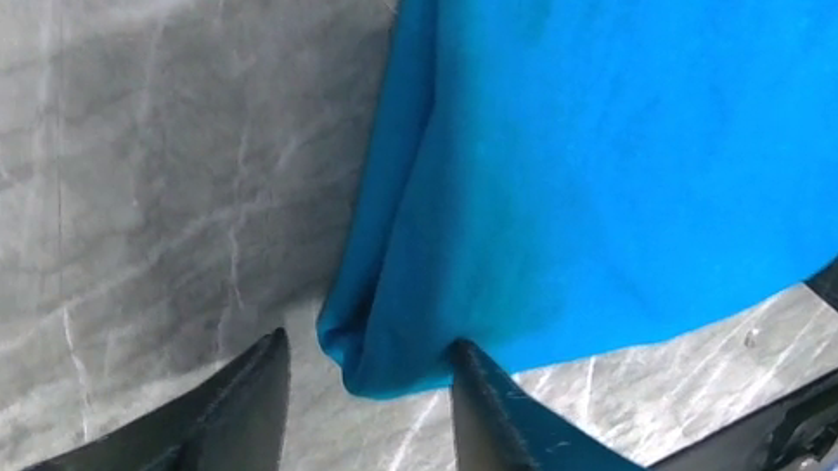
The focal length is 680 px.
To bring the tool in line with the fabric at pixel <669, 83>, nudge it right.
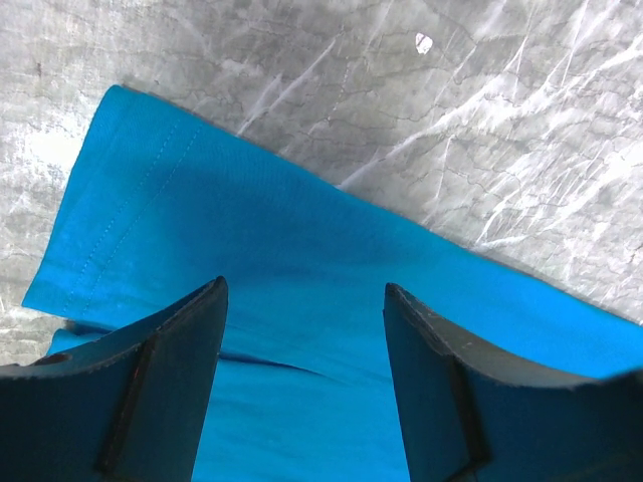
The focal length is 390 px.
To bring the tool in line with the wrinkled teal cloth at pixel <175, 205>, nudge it left.
